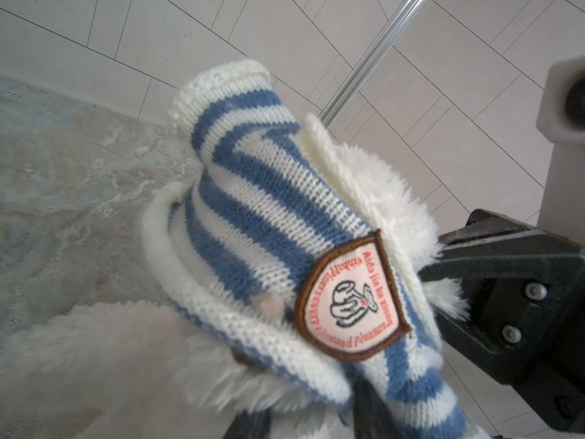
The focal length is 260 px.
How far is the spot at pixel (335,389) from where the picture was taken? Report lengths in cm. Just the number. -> 7.5
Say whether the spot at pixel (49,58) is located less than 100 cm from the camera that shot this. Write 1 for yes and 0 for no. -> 1
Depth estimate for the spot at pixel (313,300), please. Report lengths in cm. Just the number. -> 7.5
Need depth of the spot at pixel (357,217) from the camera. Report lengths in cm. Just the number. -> 8.3
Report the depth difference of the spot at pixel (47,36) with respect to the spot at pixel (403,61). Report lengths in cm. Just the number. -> -29.1
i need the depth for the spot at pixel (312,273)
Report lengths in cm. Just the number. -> 7.6
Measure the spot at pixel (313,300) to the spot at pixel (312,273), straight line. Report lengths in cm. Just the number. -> 0.7
